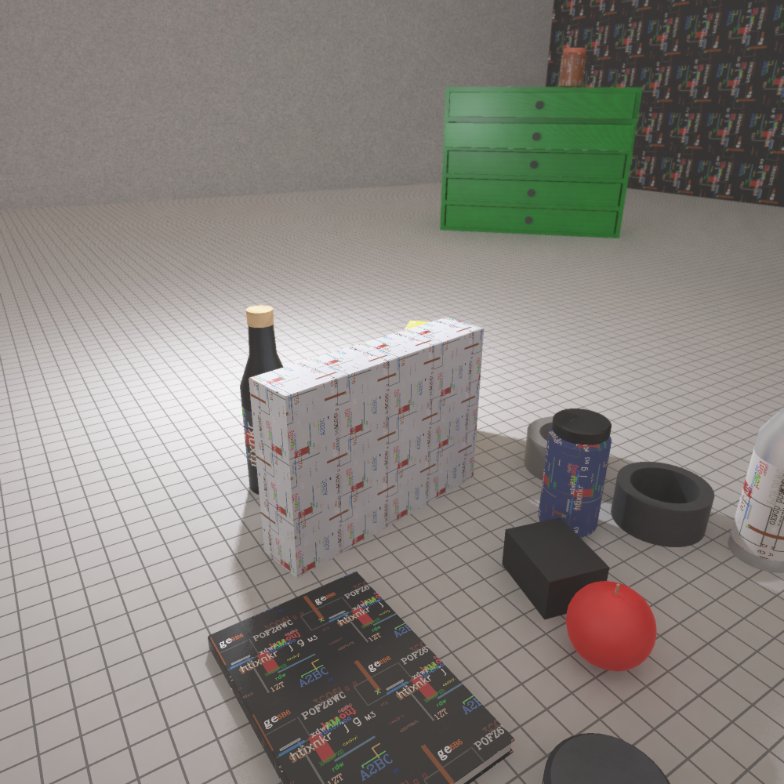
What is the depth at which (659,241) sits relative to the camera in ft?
7.692

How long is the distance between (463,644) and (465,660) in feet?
0.058

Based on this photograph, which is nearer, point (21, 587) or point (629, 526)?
point (21, 587)

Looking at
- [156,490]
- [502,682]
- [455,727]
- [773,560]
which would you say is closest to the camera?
[455,727]

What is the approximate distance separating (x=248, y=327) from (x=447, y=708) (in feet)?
1.445

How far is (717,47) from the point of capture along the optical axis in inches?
130.37

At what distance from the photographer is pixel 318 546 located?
651mm

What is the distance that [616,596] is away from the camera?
1.734ft

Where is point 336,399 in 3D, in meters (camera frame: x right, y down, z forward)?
(-0.053, 0.007, 0.606)

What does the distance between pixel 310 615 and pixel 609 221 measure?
7.085 ft

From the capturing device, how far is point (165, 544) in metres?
0.693

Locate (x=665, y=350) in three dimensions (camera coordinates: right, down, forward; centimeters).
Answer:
(55.0, -8.3, 126.9)

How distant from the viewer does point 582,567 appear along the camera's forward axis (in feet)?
1.950

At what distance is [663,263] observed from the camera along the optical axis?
6.578ft

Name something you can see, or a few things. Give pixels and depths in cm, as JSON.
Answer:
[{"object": "book", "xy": [354, 694], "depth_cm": 50.2}, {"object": "box", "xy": [550, 564], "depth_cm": 59.7}]

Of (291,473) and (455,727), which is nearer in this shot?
(455,727)

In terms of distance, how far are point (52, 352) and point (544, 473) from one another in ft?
3.278

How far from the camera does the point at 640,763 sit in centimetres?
42.8
